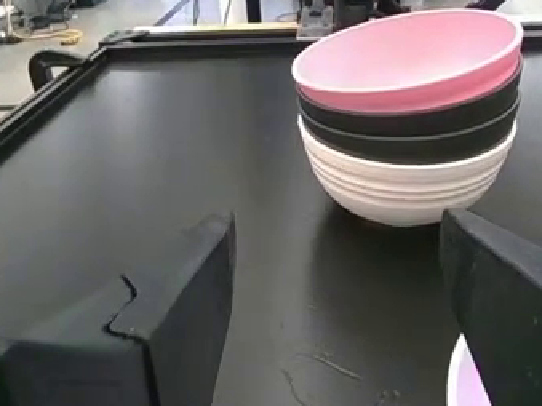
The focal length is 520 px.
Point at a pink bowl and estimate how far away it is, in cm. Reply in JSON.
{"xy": [414, 61], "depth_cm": 40.5}
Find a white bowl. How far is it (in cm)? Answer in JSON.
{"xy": [402, 175], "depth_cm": 30.9}
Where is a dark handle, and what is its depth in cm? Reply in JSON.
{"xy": [45, 59], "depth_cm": 68.8}
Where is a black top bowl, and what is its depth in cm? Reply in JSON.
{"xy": [458, 146], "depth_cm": 30.8}
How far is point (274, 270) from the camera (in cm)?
35.0
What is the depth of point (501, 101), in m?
0.310
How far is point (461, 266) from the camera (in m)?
0.095
